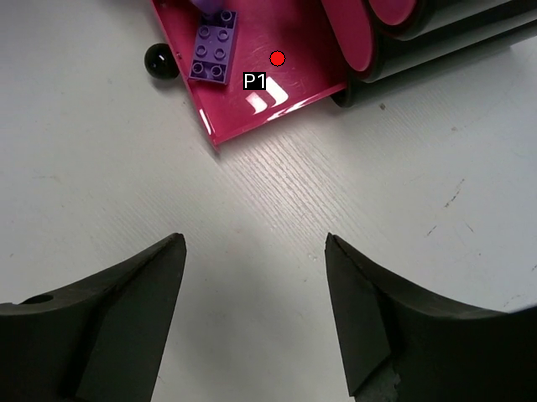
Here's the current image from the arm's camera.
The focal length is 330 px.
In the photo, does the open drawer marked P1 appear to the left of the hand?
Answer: No
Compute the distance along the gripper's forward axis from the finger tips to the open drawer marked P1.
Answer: 210 mm along the approach axis.
